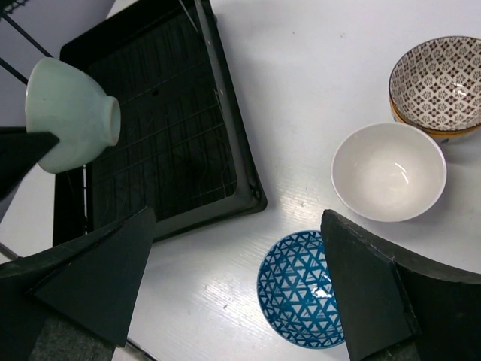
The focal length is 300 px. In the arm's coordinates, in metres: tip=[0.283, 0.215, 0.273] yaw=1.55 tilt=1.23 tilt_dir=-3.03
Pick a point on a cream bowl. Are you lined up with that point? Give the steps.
Cream bowl: at (388, 169)
Going straight down, the gripper lands at: (316, 253)
Error right in the image: about 0.094 m
Error up in the image: about 0.101 m
Image right, in the arm's axes = (cos(yaw), sin(yaw)) = (cos(1.55), sin(1.55)) = (0.021, 1.000)
Image up, in the arm's axes = (-sin(yaw), cos(yaw)) = (-1.000, 0.021)
Move = error right * image right + error up * image up = 0.094 * (0.021, 1.000) + 0.101 * (-1.000, 0.021) = (-0.099, 0.096) m
Target = tip + move = (0.283, 0.215) + (-0.099, 0.096) = (0.184, 0.311) m
Length of the move = sqrt((-0.099)^2 + 0.096^2) = 0.138 m
Lined up (within 0.02 m)? 0.138 >= 0.02, so no
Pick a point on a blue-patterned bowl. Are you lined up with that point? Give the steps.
Blue-patterned bowl: at (297, 304)
Going straight down, the gripper lands at: (316, 253)
Error right in the image: about -0.026 m
Error up in the image: about -0.057 m
Image right, in the arm's axes = (cos(yaw), sin(yaw)) = (cos(1.55), sin(1.55)) = (0.021, 1.000)
Image up, in the arm's axes = (-sin(yaw), cos(yaw)) = (-1.000, 0.021)
Move = error right * image right + error up * image up = -0.026 * (0.021, 1.000) + (-0.057) * (-1.000, 0.021) = (0.056, -0.027) m
Target = tip + move = (0.283, 0.215) + (0.056, -0.027) = (0.339, 0.188) m
Length of the move = sqrt(0.056^2 + (-0.027)^2) = 0.062 m
Lined up (within 0.02 m)? 0.062 >= 0.02, so no
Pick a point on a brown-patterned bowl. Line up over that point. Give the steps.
Brown-patterned bowl: at (434, 82)
Going straight down, the gripper lands at: (316, 253)
Error right in the image: about 0.162 m
Error up in the image: about 0.203 m
Image right, in the arm's axes = (cos(yaw), sin(yaw)) = (cos(1.55), sin(1.55)) = (0.021, 1.000)
Image up, in the arm's axes = (-sin(yaw), cos(yaw)) = (-1.000, 0.021)
Move = error right * image right + error up * image up = 0.162 * (0.021, 1.000) + 0.203 * (-1.000, 0.021) = (-0.200, 0.166) m
Target = tip + move = (0.283, 0.215) + (-0.200, 0.166) = (0.083, 0.381) m
Length of the move = sqrt((-0.200)^2 + 0.166^2) = 0.260 m
Lined up before moving (within 0.02 m)? 0.260 >= 0.02, so no
